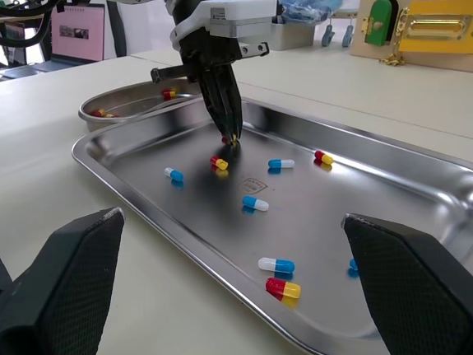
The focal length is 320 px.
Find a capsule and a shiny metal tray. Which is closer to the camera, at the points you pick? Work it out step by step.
Capsule: pixel (276, 286), depth ≈ 17.2 cm
Shiny metal tray: pixel (380, 177), depth ≈ 27.1 cm
Comparison: 17.2 < 27.1
Closer: capsule
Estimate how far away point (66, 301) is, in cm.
6.2
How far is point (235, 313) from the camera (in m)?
0.168
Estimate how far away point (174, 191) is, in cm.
26.6
